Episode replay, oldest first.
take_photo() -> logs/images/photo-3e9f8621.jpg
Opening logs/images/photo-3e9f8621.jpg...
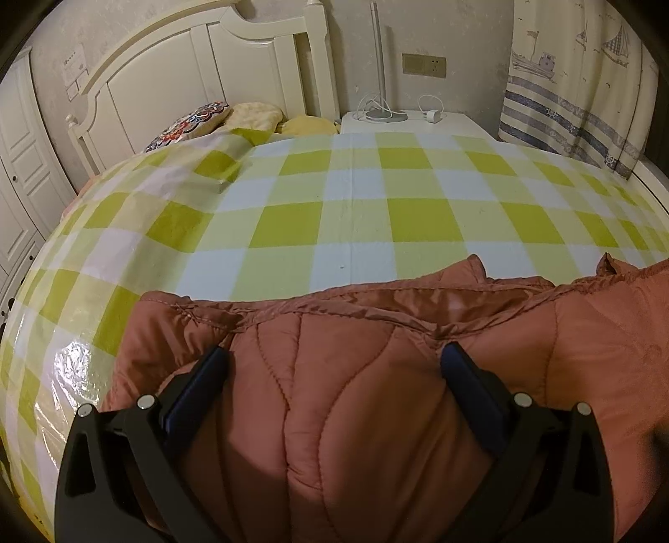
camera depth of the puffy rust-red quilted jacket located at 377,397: 8.4 centimeters
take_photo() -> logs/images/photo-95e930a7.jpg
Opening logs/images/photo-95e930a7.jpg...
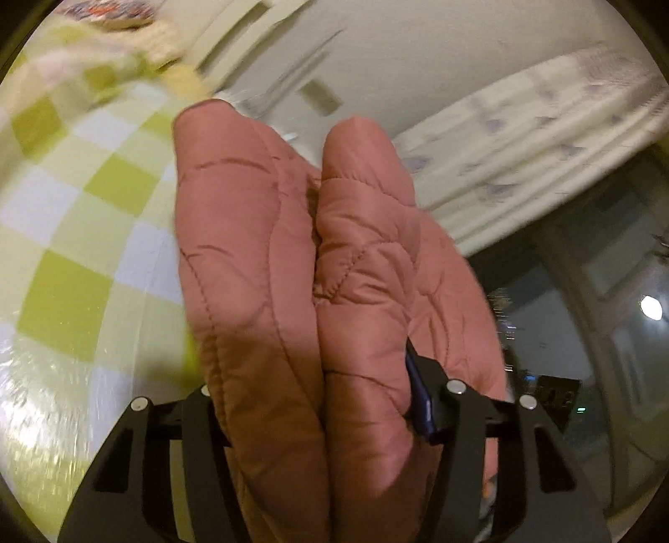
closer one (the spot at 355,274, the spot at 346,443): The spot at 346,443
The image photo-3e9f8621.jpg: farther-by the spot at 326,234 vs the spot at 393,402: 11.3 centimeters
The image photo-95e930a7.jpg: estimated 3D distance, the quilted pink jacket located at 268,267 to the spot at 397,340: 5.1 centimeters
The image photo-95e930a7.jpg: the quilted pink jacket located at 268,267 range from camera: 8.8 centimeters
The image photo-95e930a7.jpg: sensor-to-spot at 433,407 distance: 7.1 centimeters
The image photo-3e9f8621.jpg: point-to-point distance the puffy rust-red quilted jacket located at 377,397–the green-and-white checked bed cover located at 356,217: 15.1 centimeters
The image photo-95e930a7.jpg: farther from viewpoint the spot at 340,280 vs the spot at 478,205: The spot at 478,205
